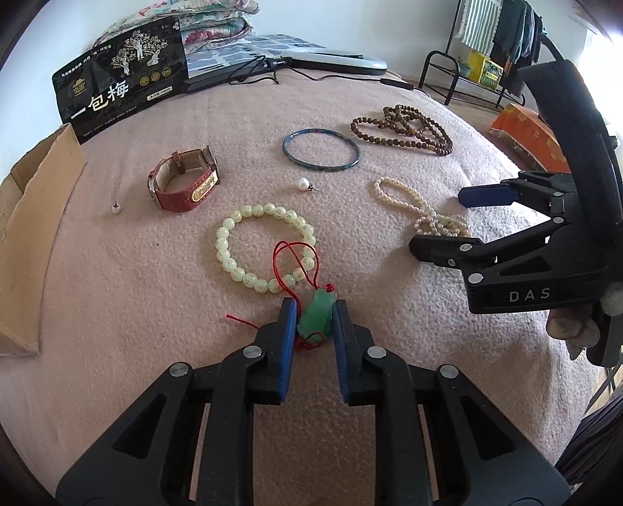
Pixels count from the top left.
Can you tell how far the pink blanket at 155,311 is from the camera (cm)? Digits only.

10.9

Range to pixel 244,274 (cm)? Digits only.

12.7

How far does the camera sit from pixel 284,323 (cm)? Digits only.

9.3

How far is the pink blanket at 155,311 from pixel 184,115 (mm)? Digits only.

256

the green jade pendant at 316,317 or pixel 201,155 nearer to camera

green jade pendant at 316,317

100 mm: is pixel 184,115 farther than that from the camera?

Yes

